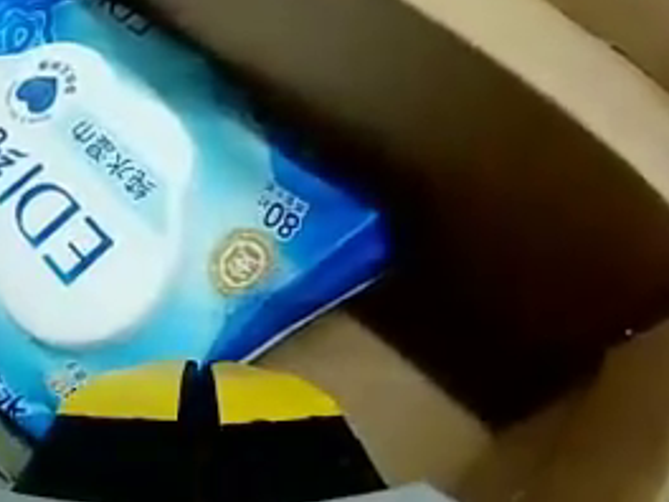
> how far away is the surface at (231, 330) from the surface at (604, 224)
Around 0.087 m.
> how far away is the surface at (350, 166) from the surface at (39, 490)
Around 0.104 m.
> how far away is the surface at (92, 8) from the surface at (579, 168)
Around 0.155 m.
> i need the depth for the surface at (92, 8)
Around 0.152 m.
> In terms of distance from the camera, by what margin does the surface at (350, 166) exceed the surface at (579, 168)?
Around 0.043 m.
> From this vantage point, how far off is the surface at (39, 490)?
Around 0.064 m.
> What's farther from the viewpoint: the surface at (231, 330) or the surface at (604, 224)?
The surface at (231, 330).
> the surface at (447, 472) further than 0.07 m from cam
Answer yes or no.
Yes.
